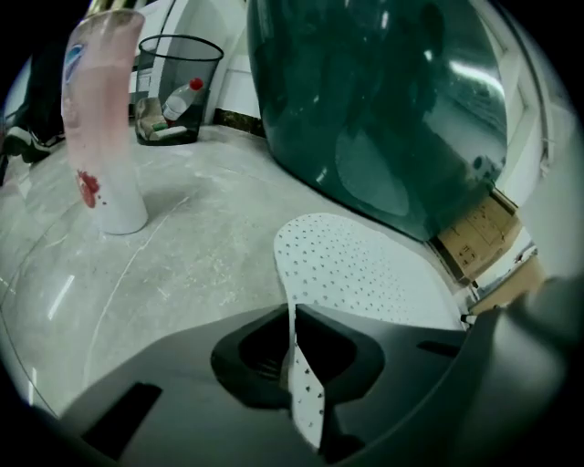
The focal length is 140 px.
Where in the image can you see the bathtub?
(383, 101)

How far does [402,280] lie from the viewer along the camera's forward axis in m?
0.187

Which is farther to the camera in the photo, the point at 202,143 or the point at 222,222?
the point at 202,143

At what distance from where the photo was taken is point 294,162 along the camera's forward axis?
0.321 m

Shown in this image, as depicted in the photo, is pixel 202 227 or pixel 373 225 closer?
pixel 202 227

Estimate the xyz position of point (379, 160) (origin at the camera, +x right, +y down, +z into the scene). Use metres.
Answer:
(0.175, -0.145, 0.229)

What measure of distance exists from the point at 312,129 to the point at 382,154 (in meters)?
0.147

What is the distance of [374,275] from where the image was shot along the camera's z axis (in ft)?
0.557

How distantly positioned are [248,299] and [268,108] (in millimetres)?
394

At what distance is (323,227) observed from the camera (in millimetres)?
203

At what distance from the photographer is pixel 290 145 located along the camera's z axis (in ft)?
0.964

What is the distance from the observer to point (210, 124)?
1.995ft

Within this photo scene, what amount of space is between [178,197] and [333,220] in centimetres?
23.9

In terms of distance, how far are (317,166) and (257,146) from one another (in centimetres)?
33.1

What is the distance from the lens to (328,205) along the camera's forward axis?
31.6cm

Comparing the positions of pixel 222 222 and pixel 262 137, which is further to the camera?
pixel 262 137

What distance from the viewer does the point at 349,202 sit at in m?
0.332

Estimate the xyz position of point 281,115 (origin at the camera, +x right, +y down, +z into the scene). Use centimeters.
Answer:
(-2.3, -26.9, 25.6)

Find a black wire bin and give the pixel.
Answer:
(178, 87)
